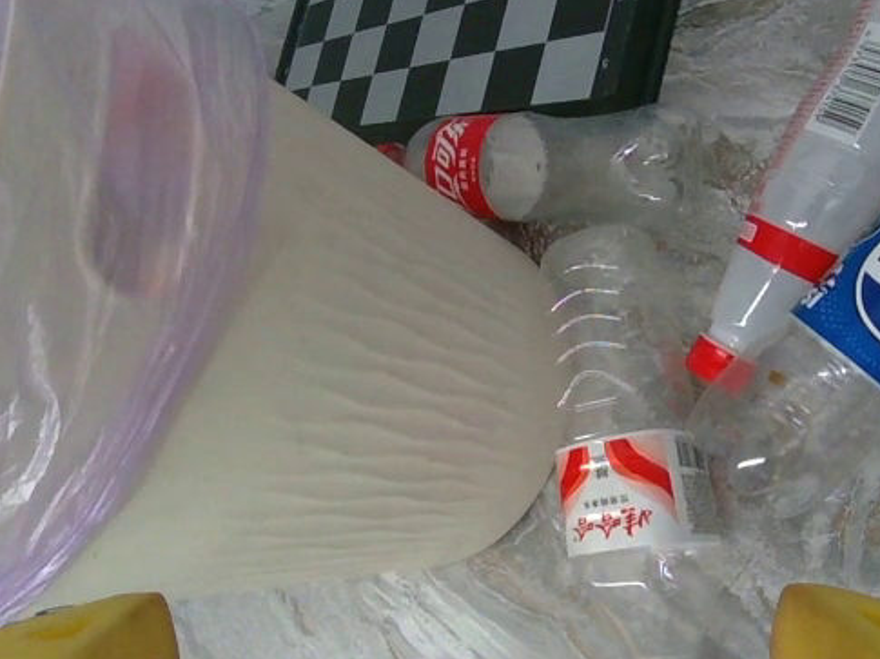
Question: If objects were handed over in order from the top of the image to the bottom, which of the white label @ (850, 102) or the red-and-white label @ (635, 491) would be handed over first?
[A] the white label [B] the red-and-white label
Answer: A

Question: Once the image is turned upside down by a half-turn rotation, is the white label @ (850, 102) on the right or left of the red-and-white label @ (635, 491)?
[A] right [B] left
Answer: B

Question: Explaining to a person looking back at the camera: is the white label @ (850, 102) on their left or right relative to the red-and-white label @ (635, 491)?
[A] left [B] right
Answer: A

